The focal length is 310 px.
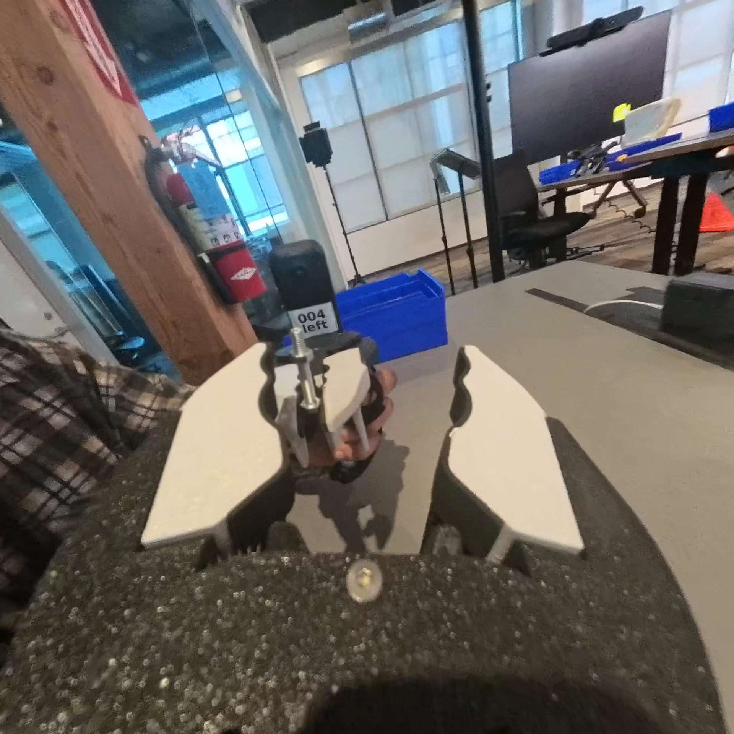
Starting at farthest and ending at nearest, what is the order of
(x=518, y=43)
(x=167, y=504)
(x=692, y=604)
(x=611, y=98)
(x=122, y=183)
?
(x=518, y=43), (x=611, y=98), (x=122, y=183), (x=692, y=604), (x=167, y=504)

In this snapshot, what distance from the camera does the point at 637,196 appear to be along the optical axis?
3.632m

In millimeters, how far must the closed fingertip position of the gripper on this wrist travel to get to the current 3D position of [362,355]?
67

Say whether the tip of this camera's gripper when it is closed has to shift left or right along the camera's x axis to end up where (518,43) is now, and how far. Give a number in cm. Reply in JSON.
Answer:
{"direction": "right", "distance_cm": 201.1}

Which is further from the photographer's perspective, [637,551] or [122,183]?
[122,183]

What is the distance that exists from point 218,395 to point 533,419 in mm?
92

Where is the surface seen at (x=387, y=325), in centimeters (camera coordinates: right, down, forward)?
(3.5, -7.0, 51.7)

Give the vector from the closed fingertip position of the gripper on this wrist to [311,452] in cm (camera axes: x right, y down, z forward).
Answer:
(-4.6, 8.1, 11.5)

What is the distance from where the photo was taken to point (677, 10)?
405.9cm

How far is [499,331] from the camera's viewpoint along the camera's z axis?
53.7 cm

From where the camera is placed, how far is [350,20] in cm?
333.3

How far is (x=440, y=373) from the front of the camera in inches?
18.63

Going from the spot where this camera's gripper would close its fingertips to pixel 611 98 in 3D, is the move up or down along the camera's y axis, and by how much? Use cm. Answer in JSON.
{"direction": "up", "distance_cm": 289.1}

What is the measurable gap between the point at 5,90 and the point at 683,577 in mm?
1117

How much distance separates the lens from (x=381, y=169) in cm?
459.0

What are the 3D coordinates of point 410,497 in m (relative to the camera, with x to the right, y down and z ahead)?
(0.042, 0.124, 0.294)

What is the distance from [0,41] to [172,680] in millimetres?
982

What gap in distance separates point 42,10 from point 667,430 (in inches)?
42.09

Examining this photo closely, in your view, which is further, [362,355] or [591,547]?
[362,355]

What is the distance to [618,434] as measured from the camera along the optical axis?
28.9 centimetres

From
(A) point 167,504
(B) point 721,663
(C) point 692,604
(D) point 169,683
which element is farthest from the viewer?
(C) point 692,604

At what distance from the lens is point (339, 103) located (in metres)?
4.210

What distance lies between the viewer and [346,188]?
15.217 feet

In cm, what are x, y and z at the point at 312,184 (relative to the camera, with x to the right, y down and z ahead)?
(-75.4, -250.9, 423.2)

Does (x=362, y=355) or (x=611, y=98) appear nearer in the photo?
(x=362, y=355)

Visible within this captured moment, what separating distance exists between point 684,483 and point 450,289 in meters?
3.048

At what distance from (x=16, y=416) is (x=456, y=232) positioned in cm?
547.6
